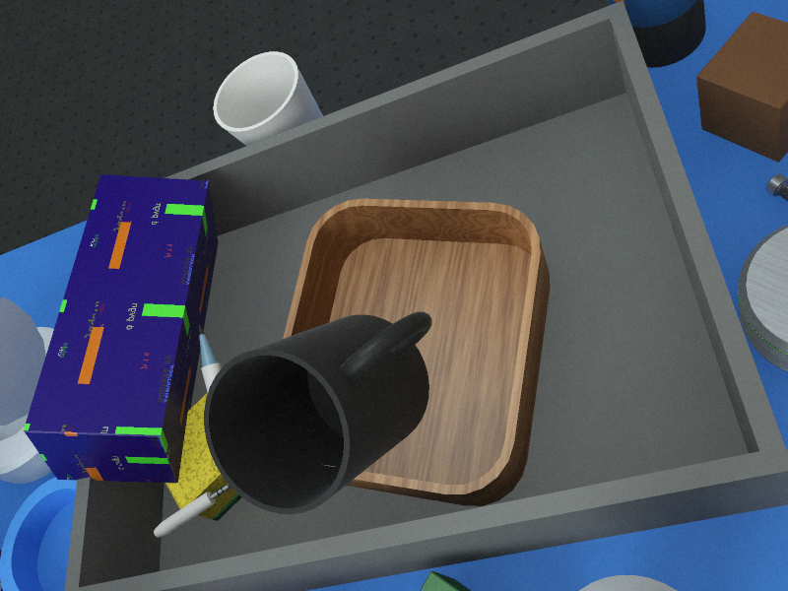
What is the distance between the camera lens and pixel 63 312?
0.47 m

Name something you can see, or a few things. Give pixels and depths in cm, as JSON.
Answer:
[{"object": "mug", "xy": [297, 420], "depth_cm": 44.3}, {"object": "bin", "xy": [463, 342], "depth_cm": 47.2}]

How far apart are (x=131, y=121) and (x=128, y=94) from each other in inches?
4.00

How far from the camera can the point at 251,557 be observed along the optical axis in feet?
1.35

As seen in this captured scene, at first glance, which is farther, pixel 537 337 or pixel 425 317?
pixel 537 337

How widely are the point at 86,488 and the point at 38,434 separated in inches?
2.52

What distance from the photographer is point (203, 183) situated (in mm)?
547

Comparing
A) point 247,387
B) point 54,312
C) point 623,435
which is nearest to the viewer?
point 247,387

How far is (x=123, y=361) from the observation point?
458 millimetres

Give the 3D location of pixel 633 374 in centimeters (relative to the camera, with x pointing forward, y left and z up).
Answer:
(44.4, -14.0, -4.6)

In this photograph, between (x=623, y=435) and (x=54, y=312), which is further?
(x=54, y=312)

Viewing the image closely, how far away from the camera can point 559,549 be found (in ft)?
1.38

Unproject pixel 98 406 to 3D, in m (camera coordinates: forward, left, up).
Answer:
(0.440, 0.171, -0.064)

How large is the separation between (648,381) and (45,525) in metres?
0.45

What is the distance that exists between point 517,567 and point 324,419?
140 millimetres

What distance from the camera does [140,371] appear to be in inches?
17.93

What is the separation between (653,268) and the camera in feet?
1.53

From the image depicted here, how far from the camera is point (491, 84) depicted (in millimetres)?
512
